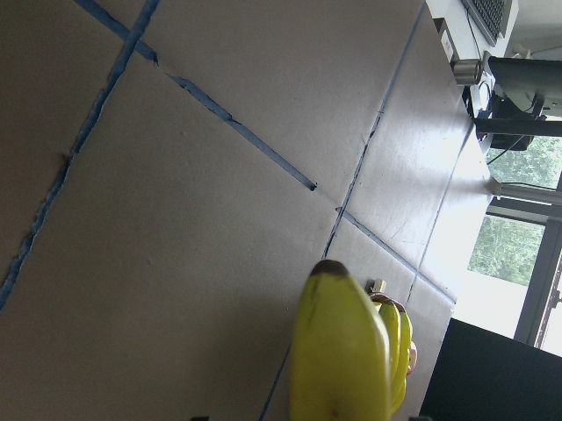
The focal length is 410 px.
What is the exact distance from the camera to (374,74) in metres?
0.620

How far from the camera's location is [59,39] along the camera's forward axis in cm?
28.9

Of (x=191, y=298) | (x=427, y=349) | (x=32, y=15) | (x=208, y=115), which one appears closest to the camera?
(x=32, y=15)

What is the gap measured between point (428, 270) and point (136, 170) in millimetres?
813

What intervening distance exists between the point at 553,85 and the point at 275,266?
0.840m

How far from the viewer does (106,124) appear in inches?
12.90

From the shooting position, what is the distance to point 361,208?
0.674m

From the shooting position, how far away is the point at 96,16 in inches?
11.99

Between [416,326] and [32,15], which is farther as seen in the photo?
[416,326]

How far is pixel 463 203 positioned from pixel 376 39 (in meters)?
0.646

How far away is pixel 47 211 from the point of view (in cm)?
30.7

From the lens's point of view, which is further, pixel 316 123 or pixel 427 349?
pixel 427 349

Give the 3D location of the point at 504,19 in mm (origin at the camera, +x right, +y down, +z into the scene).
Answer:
(737, -640, 1343)

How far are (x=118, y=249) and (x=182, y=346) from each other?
0.463 feet

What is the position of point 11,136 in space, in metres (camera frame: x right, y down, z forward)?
(-0.185, -0.053, 0.279)

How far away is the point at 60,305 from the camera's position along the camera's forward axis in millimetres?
328

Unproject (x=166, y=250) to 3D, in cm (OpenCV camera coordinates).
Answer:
(-11.2, 3.6, 39.6)

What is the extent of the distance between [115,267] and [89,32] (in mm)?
191

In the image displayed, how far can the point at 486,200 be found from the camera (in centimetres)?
128.1

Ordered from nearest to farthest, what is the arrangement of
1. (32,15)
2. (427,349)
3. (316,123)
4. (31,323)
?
(32,15), (31,323), (316,123), (427,349)

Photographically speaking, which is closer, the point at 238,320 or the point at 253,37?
the point at 253,37

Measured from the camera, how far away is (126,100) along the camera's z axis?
33.6 cm

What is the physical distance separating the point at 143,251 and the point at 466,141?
2.914ft
